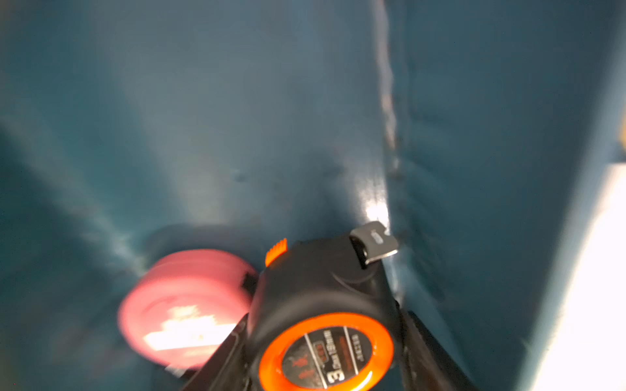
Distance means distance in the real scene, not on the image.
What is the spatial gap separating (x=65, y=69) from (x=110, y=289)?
87 mm

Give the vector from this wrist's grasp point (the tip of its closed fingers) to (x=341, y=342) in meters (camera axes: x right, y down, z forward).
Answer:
(0.006, -0.007, -0.025)

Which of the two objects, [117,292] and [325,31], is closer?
[325,31]

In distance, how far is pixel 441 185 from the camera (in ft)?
0.248

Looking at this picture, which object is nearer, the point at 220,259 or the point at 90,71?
the point at 90,71

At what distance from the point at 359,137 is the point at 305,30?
41 mm

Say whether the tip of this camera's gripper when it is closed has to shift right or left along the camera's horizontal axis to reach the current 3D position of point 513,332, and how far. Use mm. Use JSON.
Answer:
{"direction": "right", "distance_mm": 54}

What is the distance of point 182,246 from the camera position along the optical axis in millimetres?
107

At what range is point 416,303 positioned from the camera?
0.378ft

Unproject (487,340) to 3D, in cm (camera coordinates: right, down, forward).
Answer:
(5.5, 4.5, 7.2)

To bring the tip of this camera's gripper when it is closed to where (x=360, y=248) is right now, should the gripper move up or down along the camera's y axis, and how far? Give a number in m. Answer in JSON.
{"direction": "up", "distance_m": 0.032}

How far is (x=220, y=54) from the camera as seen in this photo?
77 millimetres

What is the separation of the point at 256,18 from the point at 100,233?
109 millimetres

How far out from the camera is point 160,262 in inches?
4.11

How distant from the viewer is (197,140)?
88 mm

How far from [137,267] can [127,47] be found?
3.61 inches

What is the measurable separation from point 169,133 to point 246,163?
3.0cm

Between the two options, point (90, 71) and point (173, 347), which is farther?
point (173, 347)

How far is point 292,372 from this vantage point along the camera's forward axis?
0.234 feet

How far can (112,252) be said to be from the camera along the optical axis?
0.339 ft

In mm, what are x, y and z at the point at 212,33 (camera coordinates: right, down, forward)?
(-37, -51, 74)

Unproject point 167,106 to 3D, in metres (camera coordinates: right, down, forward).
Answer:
(-0.057, -0.031, 0.082)

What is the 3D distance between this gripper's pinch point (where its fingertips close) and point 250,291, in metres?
0.035

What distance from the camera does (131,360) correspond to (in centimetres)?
10.6
